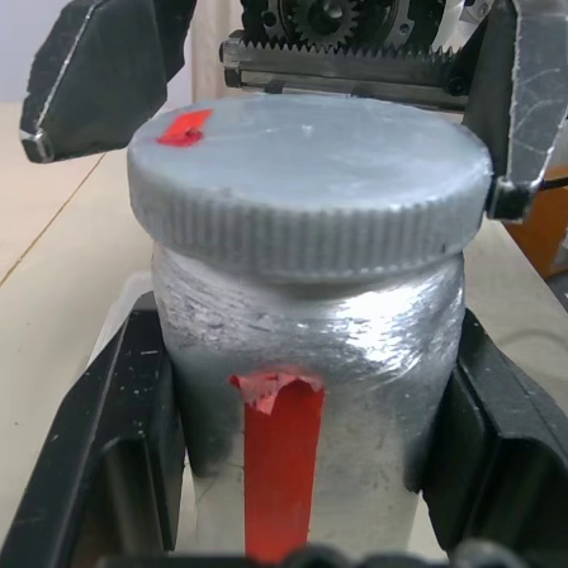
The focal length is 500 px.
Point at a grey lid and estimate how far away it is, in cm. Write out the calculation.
Location: (299, 187)
Edges: (131, 188), (487, 188)
Span in the image = 487 − 131 = 356 px
Physical span ≈ 4.2 cm
Depth = focal length × physical span / span in the image = 500 × 4.2 / 356 = 5.9 cm
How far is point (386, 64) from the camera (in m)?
0.12
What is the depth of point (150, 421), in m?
0.06
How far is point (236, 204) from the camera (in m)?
0.05
